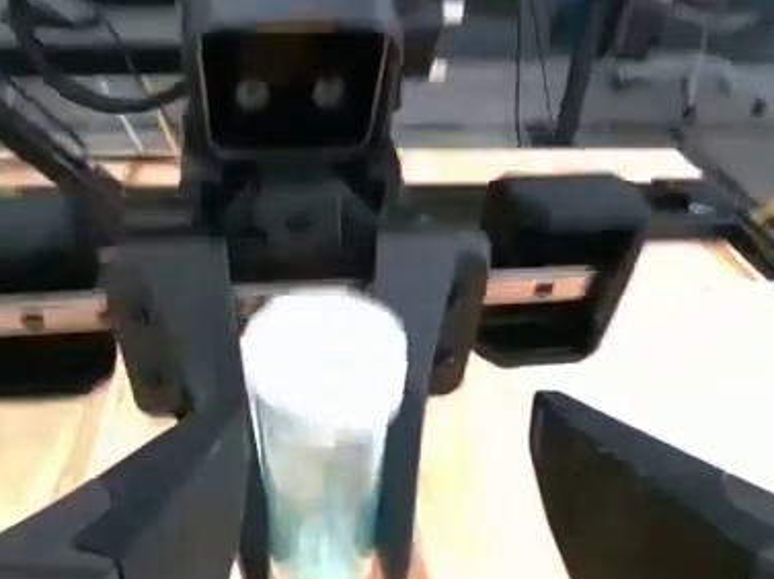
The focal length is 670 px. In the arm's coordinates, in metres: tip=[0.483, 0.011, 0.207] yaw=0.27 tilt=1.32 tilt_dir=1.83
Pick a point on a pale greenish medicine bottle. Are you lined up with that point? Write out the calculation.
Pale greenish medicine bottle: pixel (325, 343)
Where the gripper would land if it went straight down: (400, 452)
Gap right in the picture ≈ -0.012 m
Gap up in the picture ≈ 0.008 m
Picture right, in the arm's axes = (cos(yaw), sin(yaw)) = (cos(0.27), sin(0.27)) = (0.964, 0.267)
Picture up, in the arm's axes = (-sin(yaw), cos(yaw)) = (-0.267, 0.964)
Move = gap right × picture right + gap up × picture up = -0.012 × (0.964, 0.267) + 0.008 × (-0.267, 0.964) = (-0.014, 0.005) m
Target = tip + move = (0.483, 0.011) + (-0.014, 0.005) = (0.469, 0.016) m
Length of the move = √((-0.014)² + 0.005²) = 0.015 m
Lined up (within 0.02 m)? 0.015 < 0.02, so yes
